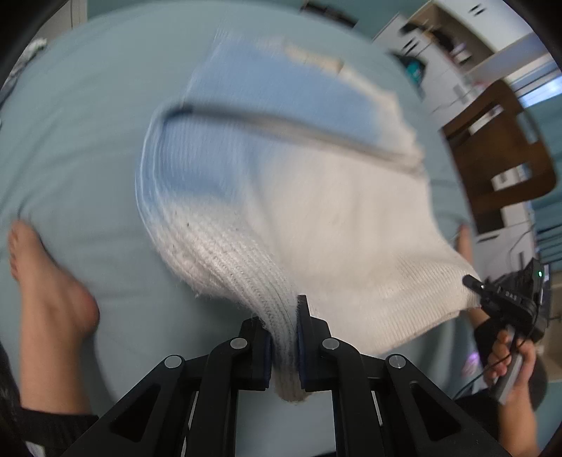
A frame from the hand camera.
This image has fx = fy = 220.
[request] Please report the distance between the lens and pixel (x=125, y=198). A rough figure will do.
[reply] Around 22 cm.
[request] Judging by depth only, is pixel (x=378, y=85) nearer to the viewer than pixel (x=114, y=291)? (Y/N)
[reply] N.
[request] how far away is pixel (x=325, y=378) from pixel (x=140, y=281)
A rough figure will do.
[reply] Around 23 cm.
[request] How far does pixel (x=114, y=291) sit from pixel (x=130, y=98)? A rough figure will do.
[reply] Around 30 cm.
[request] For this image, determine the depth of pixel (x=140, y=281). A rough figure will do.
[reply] Around 21 cm.
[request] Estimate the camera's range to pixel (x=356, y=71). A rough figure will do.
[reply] Around 47 cm.
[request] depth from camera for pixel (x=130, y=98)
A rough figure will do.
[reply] Around 23 cm.
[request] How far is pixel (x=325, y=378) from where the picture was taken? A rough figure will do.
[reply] Around 6 cm.
